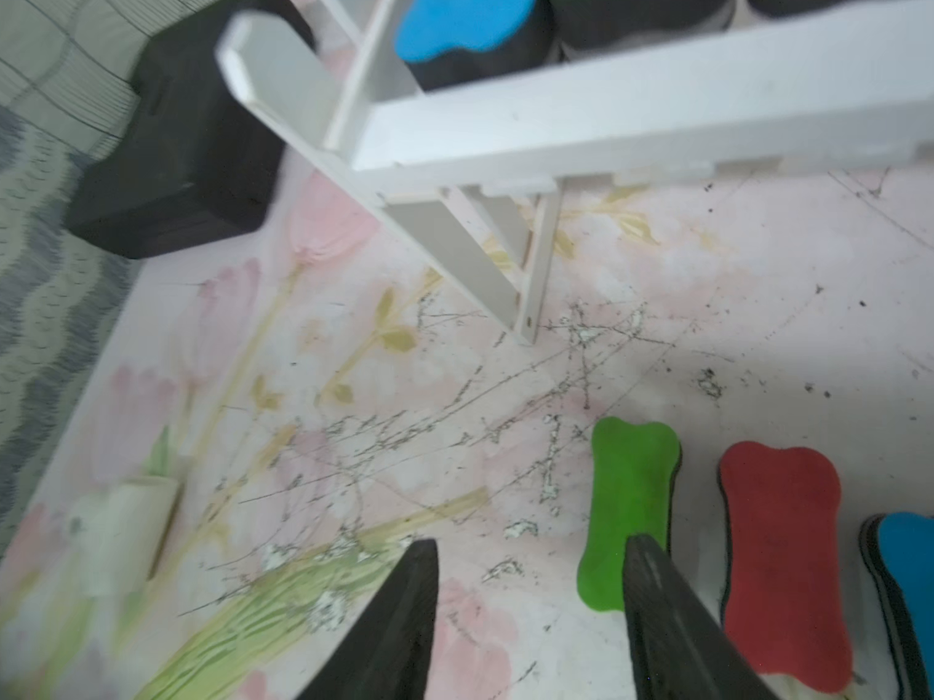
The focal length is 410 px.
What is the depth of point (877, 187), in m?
0.193
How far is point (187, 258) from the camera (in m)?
0.395
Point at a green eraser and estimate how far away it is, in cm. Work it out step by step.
Position in the image: (628, 492)
Endpoints: (591, 512), (670, 521)
Size in the image = sqrt((670 - 591)^2 + (521 - 512)^2) = 80 px
Actual size: about 3.1 cm
Depth = focal length * actual size / size in the image = 410 * 3.1 / 80 = 15.9 cm
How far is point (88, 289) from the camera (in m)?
0.421
